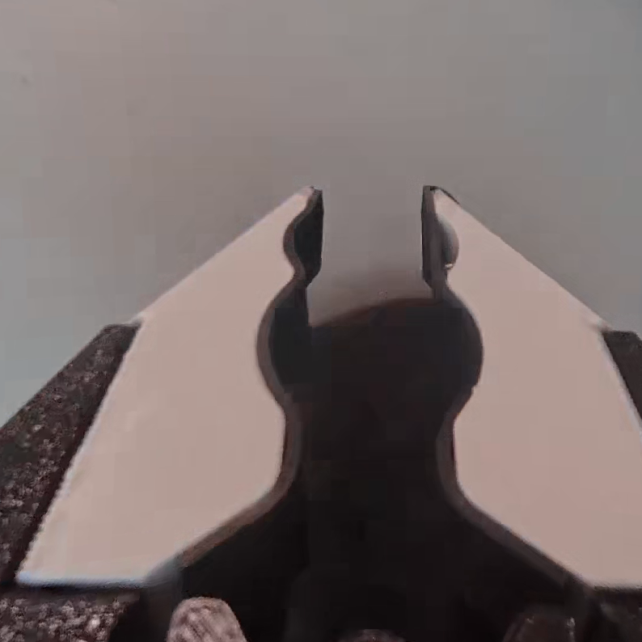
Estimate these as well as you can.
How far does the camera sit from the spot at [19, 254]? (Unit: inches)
7.2 inches
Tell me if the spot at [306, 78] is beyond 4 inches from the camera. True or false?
true
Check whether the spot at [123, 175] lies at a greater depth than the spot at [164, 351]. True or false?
true
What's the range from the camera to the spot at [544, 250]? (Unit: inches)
7.9 inches
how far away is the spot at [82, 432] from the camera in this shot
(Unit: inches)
3.3 inches
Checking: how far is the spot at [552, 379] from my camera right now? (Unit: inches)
3.4 inches
